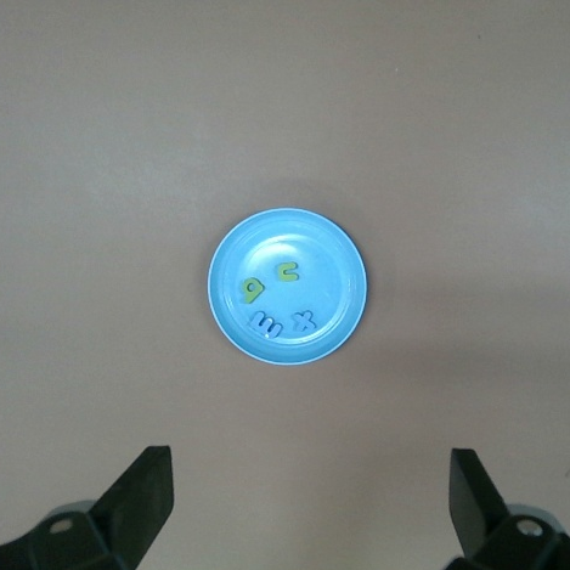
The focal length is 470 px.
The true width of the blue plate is 0.199 m.
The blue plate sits 0.611 m from the camera.
